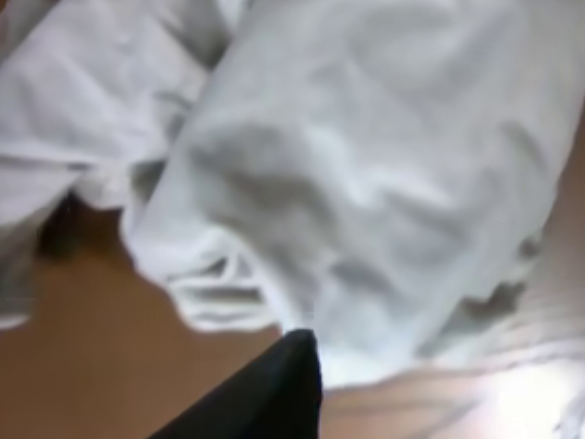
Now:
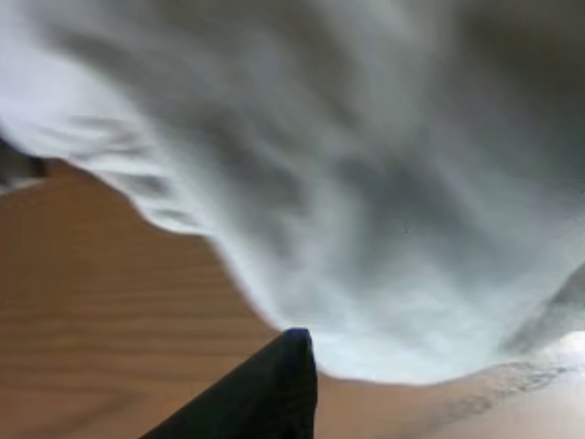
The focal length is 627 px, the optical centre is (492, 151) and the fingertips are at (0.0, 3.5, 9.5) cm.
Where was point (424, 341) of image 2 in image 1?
[374, 354]
